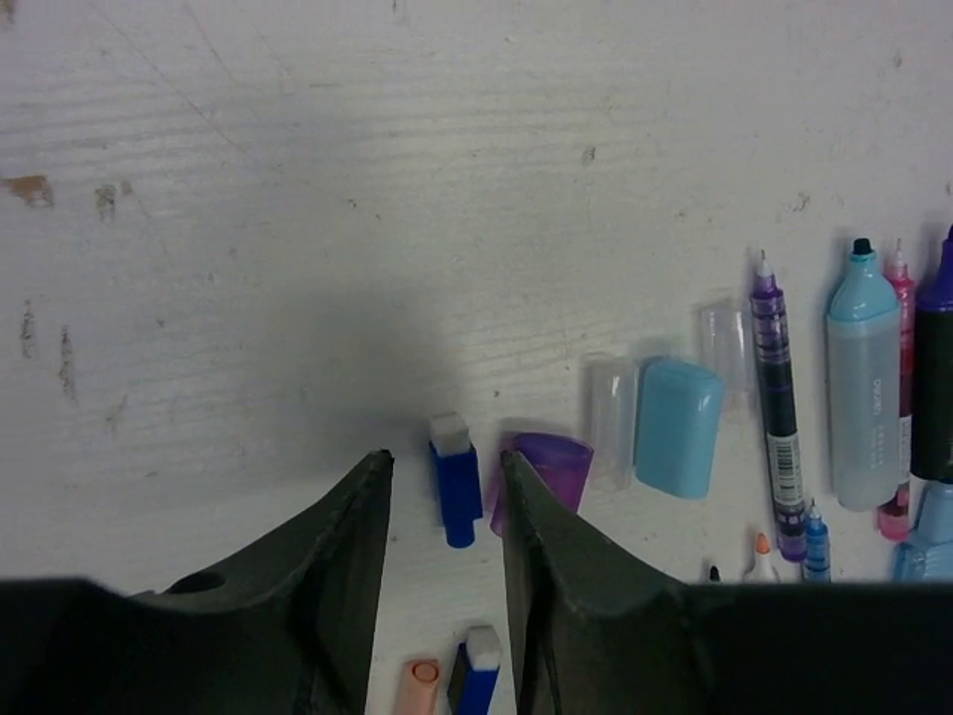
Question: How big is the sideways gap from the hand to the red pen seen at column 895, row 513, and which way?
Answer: Right: 17.1 cm.

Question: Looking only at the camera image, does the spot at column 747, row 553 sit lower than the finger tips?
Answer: Yes.

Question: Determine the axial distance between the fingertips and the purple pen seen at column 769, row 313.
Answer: About 5.1 cm.

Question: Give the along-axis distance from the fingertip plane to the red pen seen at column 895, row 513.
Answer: About 2.5 cm.

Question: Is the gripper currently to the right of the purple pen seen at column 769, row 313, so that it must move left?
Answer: No.

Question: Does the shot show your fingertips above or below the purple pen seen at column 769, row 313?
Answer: Below.

